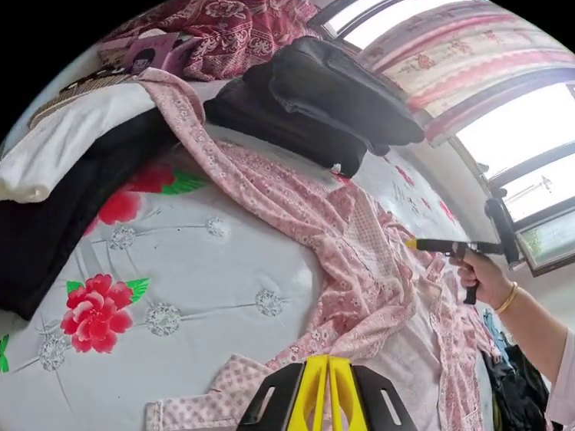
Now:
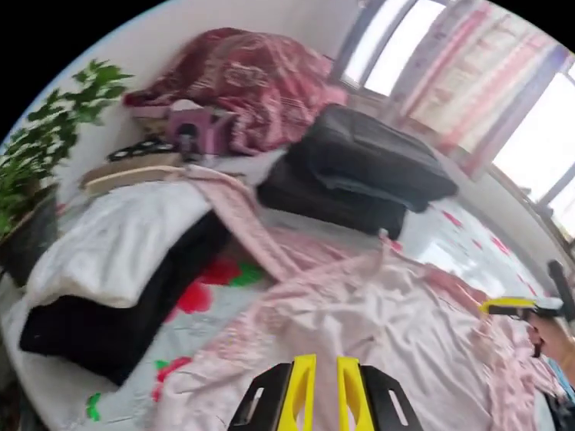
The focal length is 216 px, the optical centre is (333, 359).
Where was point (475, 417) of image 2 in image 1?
[426, 362]
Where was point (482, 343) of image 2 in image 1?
[430, 292]
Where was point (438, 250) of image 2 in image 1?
[390, 199]
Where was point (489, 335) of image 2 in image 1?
[435, 284]
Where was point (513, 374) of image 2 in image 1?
[456, 327]
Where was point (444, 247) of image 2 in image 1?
[396, 198]
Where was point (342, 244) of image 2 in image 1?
[292, 168]
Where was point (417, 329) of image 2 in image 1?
[370, 264]
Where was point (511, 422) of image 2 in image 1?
[457, 371]
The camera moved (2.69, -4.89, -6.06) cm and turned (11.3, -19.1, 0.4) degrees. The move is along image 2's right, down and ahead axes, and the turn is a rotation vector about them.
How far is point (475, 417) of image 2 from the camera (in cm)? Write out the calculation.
In image 1: (426, 362)
Lens distortion: too large to triangulate
Depth by eye ≈ 43.2 cm
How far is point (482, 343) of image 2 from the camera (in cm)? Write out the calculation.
In image 1: (430, 292)
Lens distortion: too large to triangulate
Depth by eye ≈ 54.6 cm
